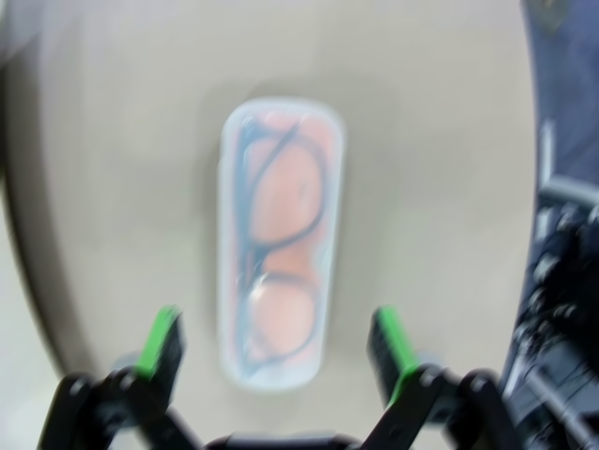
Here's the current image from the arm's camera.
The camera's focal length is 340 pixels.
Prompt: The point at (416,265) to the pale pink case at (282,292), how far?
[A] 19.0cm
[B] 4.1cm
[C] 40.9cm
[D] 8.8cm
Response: [D] 8.8cm

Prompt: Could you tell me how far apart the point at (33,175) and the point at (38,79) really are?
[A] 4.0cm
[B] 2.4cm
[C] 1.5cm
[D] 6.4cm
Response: [D] 6.4cm

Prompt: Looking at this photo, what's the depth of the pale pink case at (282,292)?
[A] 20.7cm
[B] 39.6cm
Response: [A] 20.7cm

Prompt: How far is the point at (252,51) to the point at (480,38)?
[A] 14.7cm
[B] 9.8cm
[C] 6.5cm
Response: [A] 14.7cm

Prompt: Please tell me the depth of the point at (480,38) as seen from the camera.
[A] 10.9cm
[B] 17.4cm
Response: [B] 17.4cm

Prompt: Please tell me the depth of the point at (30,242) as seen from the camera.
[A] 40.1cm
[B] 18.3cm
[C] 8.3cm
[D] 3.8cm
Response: [B] 18.3cm

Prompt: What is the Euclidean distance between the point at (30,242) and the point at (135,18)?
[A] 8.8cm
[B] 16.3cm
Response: [B] 16.3cm

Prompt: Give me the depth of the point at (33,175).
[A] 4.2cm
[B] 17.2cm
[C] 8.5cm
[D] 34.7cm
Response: [B] 17.2cm

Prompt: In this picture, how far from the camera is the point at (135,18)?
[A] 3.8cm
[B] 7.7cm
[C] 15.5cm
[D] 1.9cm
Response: [C] 15.5cm

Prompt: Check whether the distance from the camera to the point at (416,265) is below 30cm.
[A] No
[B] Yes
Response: [B] Yes

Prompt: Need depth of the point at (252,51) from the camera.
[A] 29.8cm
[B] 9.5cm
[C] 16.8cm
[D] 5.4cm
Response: [C] 16.8cm

